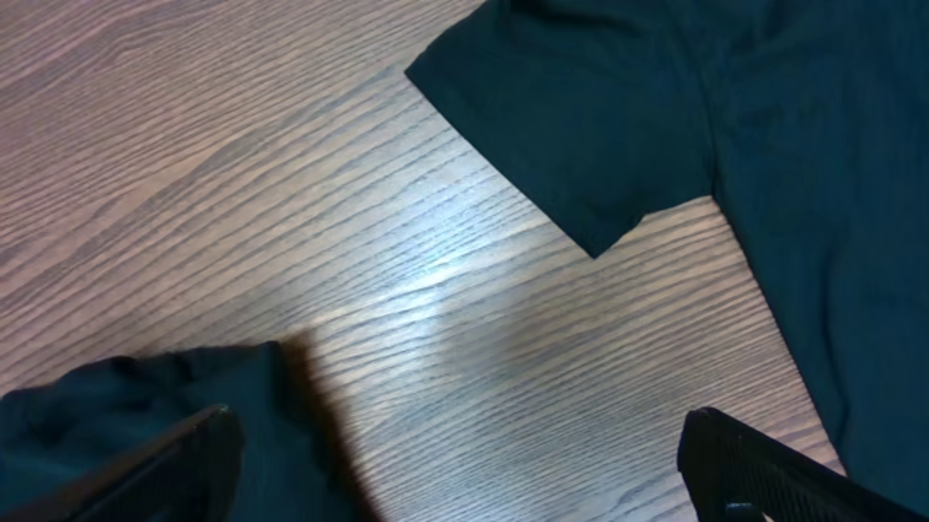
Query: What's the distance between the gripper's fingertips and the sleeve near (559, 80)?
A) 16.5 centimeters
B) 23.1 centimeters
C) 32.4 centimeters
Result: B
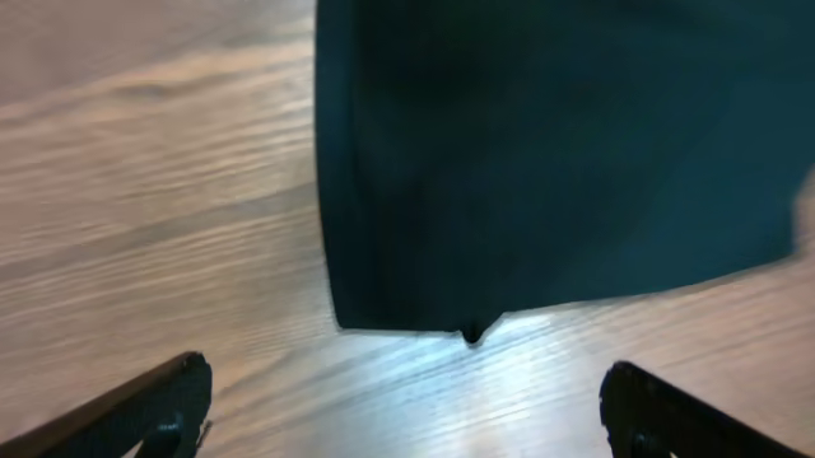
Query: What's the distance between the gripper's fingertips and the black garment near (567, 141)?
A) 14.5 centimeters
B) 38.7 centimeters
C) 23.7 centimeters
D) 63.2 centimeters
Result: A
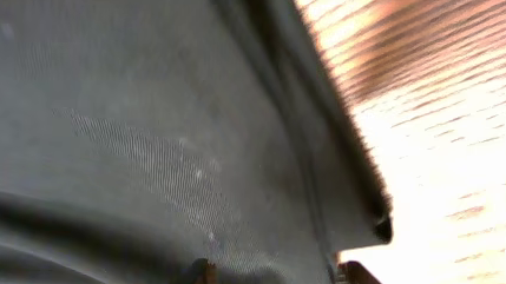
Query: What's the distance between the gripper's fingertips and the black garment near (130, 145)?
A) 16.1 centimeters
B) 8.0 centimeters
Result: B
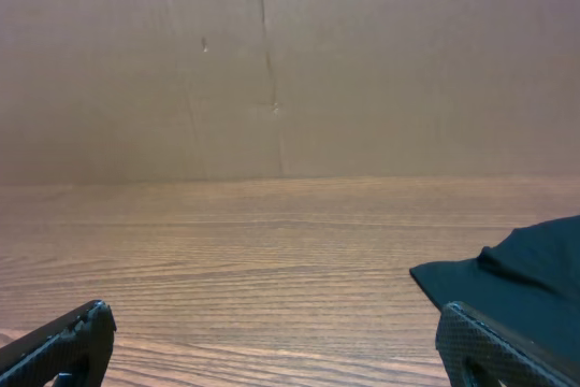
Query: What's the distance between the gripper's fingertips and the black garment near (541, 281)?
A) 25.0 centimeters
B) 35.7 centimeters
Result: B
